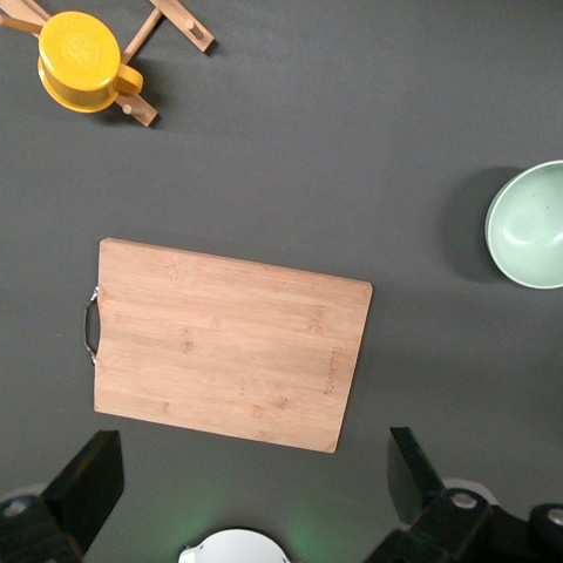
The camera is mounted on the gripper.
Prompt: please estimate depth for the wooden board at (x=228, y=346)
(in millimeters) Just the number.
Response: 573

Prompt: Let's figure out how wide the wooden board at (x=228, y=346) is. (in millimeters) Just the number.
Response: 325

